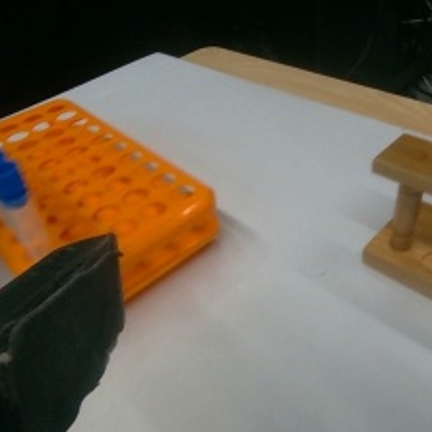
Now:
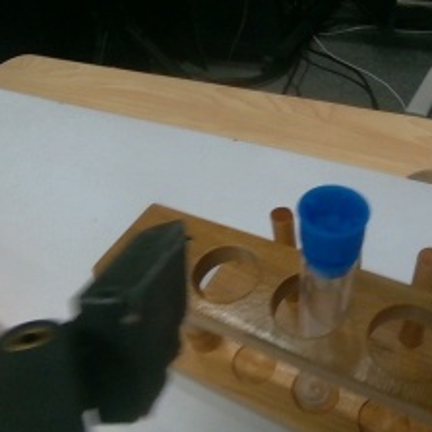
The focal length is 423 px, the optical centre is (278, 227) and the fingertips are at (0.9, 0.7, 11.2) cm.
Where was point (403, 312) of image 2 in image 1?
out of view
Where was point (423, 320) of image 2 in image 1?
out of view
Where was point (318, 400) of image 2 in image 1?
out of view
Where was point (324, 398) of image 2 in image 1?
out of view
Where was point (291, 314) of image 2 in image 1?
out of view
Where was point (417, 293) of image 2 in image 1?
out of view
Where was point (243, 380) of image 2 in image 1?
[430, 272]
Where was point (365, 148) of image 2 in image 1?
out of view
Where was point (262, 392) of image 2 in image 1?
out of view
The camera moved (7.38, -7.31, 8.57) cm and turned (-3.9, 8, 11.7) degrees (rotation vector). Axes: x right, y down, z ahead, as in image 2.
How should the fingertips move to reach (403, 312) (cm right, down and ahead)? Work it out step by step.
Same point in image 1: out of view, so can't triangulate
Depth by eye: about 12.3 cm
Right of the camera = (x - centre x) * depth / focal length = (403 - 278) * 12.3 / 423 = 3.6 cm
Down from the camera = (y - centre y) * depth / focal length = (312 - 227) * 12.3 / 423 = 2.5 cm
Offset = (right, down, depth) - fingertips = (3.6, 2.5, 12.3) - (0.9, 0.7, 11.2) = (2.7, 1.8, 1.1) cm
Between the fingers? no
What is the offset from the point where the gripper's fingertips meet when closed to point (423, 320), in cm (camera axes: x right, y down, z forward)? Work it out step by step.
Same point in image 1: out of view, so can't triangulate
Depth by eye: about 12.1 cm
Right of the camera = (x - centre x) * depth / focal length = (423 - 278) * 12.1 / 423 = 4.1 cm
Down from the camera = (y - centre y) * depth / focal length = (320 - 227) * 12.1 / 423 = 2.7 cm
Offset = (right, down, depth) - fingertips = (4.1, 2.7, 12.1) - (0.9, 0.7, 11.2) = (3.2, 2.0, 0.9) cm
Between the fingers? no
